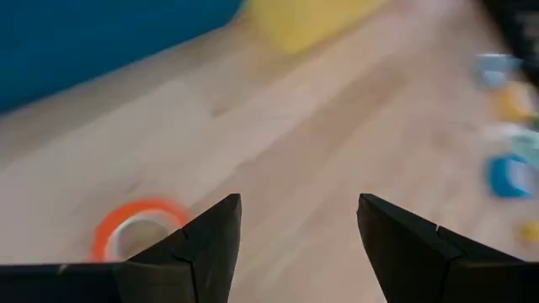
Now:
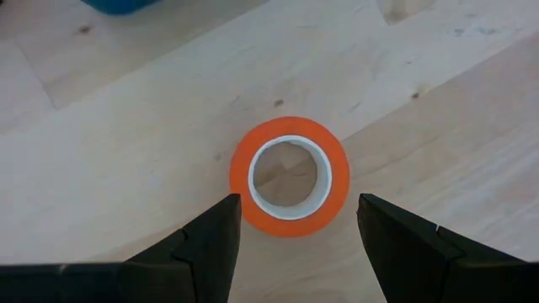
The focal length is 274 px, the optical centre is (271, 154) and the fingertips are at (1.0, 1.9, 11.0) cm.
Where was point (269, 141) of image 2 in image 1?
[127, 222]
